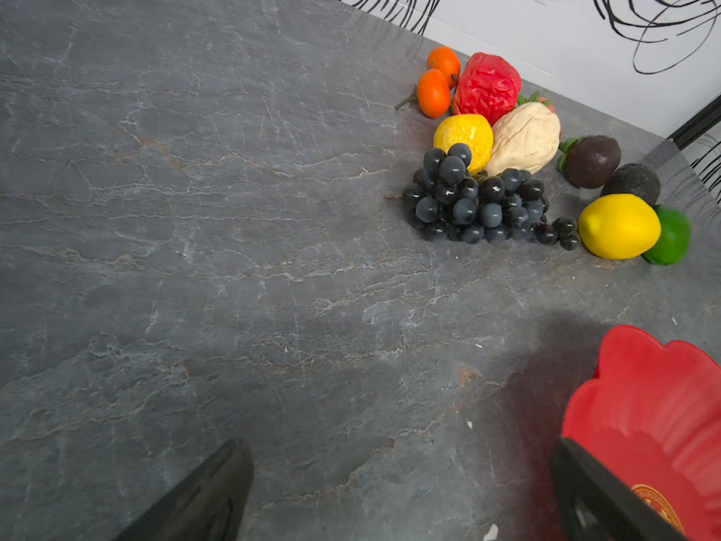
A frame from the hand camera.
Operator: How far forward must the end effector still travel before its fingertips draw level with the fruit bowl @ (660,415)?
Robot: 12.3 cm
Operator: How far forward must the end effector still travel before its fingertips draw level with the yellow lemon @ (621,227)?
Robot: 24.2 cm
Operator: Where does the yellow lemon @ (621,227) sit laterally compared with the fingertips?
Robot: 21.7 cm to the right
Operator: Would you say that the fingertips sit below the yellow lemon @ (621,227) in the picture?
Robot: Yes
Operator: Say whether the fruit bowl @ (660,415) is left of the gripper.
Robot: No
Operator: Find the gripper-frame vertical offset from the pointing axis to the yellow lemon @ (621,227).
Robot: 2.8 cm down
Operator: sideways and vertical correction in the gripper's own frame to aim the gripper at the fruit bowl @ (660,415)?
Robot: 21.1 cm to the right / 13.7 cm down
